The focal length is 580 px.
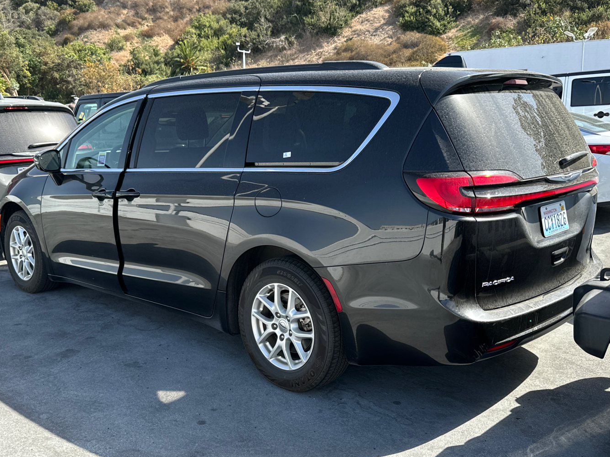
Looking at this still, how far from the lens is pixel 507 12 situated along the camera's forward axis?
38.2 m

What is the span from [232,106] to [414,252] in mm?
1647

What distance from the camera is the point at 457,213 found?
2725 millimetres

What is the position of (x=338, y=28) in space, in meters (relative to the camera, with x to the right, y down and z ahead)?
(2.63, -15.88, 45.55)

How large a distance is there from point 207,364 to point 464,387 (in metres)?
1.66

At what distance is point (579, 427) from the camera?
3030mm

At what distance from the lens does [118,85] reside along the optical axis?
4190 cm

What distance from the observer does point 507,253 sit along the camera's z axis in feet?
9.38

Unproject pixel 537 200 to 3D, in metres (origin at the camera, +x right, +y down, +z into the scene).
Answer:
(1.19, -0.15, 2.98)

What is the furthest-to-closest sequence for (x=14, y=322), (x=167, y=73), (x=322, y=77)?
(x=167, y=73)
(x=14, y=322)
(x=322, y=77)

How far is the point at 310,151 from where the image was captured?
327 cm

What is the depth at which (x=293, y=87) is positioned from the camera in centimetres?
345

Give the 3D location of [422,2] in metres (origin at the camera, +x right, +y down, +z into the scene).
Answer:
(8.51, -16.41, 41.86)

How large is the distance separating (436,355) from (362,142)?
1.16 meters

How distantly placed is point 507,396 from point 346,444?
1073 mm

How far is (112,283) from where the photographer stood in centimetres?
450

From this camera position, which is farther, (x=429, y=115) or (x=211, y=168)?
(x=211, y=168)

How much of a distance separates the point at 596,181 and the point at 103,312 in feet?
12.9

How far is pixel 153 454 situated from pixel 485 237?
6.40 feet

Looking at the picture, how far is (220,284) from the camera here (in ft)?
12.1

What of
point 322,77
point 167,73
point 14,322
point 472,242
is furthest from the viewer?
point 167,73

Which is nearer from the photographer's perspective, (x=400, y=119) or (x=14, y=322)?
(x=400, y=119)

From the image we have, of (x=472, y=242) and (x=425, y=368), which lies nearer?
(x=472, y=242)
